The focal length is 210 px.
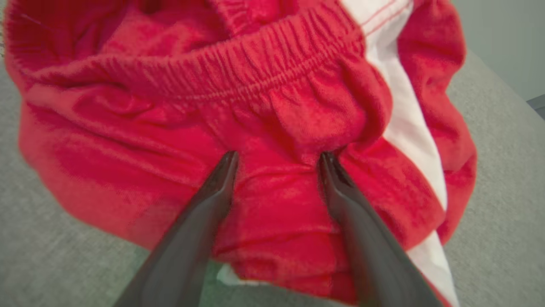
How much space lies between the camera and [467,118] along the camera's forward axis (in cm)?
12.3

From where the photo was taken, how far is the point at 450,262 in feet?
0.30

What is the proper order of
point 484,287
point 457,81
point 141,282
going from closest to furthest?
point 141,282
point 484,287
point 457,81

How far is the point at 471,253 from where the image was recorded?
3.75 inches

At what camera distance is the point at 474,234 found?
9.9cm

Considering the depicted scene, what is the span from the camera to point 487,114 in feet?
0.43

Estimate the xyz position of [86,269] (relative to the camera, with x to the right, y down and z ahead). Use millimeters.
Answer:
(-61, 40, 64)

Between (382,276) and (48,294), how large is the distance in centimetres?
10.2

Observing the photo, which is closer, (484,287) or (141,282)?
(141,282)

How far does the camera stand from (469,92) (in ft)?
0.43

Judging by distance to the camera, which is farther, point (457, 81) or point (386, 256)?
point (457, 81)

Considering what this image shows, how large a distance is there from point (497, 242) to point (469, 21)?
0.18m

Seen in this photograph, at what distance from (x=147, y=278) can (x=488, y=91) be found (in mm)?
217

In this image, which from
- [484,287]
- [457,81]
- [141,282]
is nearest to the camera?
[141,282]

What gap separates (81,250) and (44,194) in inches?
0.94

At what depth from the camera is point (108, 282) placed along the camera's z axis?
0.07 meters

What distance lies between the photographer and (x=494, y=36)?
0.592 ft

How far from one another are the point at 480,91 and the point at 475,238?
0.10 meters

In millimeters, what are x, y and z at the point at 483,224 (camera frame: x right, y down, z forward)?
(109, 40, 102)

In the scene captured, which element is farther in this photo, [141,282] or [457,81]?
[457,81]

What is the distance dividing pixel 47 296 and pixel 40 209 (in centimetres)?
2.8

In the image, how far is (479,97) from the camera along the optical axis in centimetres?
13.4

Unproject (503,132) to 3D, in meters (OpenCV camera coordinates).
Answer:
(0.152, -0.009, 0.129)
